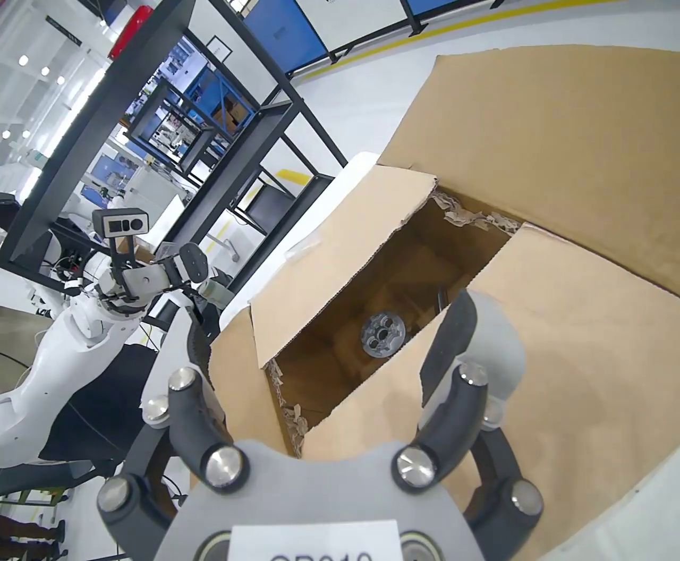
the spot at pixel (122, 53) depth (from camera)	48.7 cm
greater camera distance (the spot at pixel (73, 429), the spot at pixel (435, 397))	the spot at pixel (73, 429)
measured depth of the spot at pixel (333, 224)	29.3 cm
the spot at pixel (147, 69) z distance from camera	64.1 cm
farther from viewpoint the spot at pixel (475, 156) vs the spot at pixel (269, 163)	the spot at pixel (269, 163)
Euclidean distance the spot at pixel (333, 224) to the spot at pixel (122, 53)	63.8 cm
